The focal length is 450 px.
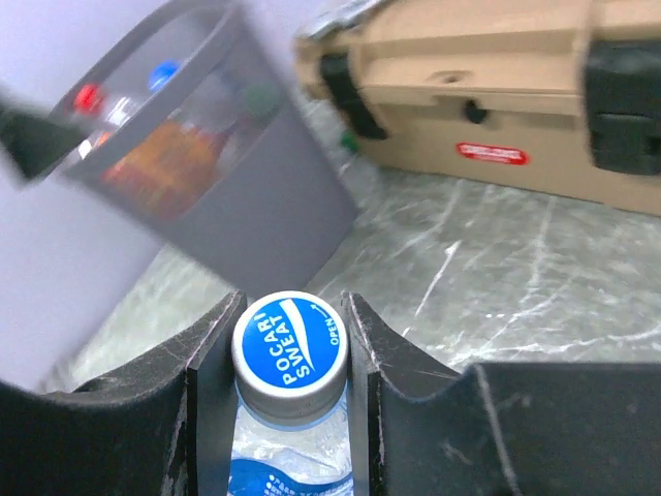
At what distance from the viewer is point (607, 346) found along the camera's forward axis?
1.233ft

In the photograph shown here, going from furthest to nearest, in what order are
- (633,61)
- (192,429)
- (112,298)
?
(112,298) > (633,61) > (192,429)

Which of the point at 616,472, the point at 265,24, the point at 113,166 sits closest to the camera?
the point at 616,472

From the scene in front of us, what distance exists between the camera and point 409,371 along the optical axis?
0.08 m

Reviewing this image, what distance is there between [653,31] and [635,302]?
0.22 m

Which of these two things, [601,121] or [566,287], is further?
[566,287]

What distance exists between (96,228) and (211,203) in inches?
15.65

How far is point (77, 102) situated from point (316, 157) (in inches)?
11.48

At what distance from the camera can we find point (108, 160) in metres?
0.36

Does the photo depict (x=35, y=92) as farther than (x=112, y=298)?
No

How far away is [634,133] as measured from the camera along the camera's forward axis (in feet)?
1.02

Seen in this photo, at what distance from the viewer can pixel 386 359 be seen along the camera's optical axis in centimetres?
8.8

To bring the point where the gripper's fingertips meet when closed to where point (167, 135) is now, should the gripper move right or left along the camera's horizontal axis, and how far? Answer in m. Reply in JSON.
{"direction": "left", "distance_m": 0.130}

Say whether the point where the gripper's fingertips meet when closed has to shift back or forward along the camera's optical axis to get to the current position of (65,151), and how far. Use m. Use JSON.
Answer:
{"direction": "forward", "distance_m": 0.161}

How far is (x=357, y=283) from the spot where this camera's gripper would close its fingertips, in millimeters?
392

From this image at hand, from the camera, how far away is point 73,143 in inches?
12.16

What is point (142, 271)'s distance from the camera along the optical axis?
2.623 ft

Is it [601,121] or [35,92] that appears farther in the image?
[35,92]

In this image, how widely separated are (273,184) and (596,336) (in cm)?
33.2

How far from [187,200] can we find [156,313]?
33.7cm

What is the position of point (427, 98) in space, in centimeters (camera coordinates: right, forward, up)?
(8.7, 40.7, 13.5)

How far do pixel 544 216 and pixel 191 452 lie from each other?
46.8 cm

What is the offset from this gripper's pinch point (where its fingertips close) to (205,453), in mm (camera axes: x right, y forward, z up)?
(-13, -62, -23)

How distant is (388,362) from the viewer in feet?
0.28

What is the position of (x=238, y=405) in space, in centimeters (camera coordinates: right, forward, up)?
(-2.6, 12.3, -4.3)

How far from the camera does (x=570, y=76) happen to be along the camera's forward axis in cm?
31.2

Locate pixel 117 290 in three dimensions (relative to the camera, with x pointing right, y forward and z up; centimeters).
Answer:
(-37.9, 77.8, -7.6)
